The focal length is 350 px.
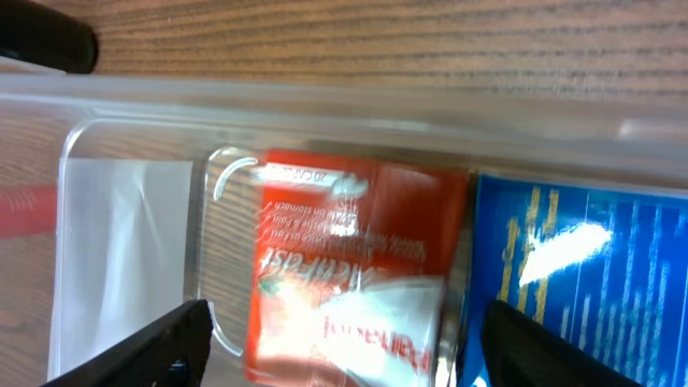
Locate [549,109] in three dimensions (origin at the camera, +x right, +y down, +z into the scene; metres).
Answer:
(0.077, -0.030, 0.127)

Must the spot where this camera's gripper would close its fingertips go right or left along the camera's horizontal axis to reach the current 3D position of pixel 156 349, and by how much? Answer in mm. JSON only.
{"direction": "left", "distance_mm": 37}

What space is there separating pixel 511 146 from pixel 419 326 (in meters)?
0.075

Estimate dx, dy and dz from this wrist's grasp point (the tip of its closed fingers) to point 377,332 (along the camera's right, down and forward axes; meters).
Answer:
(0.012, 0.011, 0.019)

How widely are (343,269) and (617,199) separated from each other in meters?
0.081

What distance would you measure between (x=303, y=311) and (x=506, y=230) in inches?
2.82

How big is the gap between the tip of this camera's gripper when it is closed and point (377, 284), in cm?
2.3

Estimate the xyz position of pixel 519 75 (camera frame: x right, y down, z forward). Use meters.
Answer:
(0.067, -0.043, 0.130)

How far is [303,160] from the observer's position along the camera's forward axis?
0.401 feet

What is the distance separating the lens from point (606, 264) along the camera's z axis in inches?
3.69

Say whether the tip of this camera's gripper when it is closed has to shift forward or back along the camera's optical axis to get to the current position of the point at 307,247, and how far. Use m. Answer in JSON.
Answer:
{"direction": "forward", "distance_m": 0.027}

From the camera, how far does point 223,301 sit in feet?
0.593

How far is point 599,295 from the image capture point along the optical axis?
0.310 feet

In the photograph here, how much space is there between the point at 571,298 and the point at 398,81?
98mm

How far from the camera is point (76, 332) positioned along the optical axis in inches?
8.65

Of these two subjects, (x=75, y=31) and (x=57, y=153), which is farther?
(x=57, y=153)

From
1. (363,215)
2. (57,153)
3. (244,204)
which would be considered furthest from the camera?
(57,153)

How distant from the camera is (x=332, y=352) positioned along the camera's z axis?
11.9 cm

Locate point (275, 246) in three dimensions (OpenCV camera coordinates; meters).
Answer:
(-0.023, 0.020, 0.125)

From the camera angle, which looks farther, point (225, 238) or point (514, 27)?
point (225, 238)

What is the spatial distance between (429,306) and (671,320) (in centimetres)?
6.1

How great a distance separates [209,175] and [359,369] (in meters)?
0.118

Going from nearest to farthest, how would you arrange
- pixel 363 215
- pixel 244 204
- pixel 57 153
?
pixel 363 215 → pixel 244 204 → pixel 57 153

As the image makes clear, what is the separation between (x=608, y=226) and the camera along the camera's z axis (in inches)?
3.68

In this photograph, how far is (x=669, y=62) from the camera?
115 millimetres

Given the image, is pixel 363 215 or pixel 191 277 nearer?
pixel 363 215

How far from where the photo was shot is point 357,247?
116 millimetres
